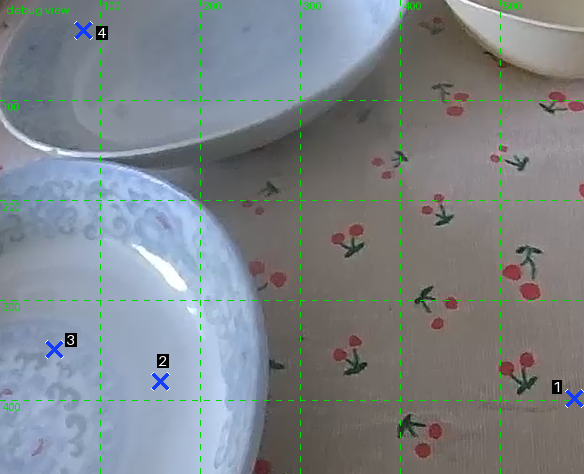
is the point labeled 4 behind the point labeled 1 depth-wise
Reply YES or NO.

YES

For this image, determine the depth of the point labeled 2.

185 mm

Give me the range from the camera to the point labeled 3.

201 mm

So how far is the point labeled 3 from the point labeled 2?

43 mm

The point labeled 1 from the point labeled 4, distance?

274 mm

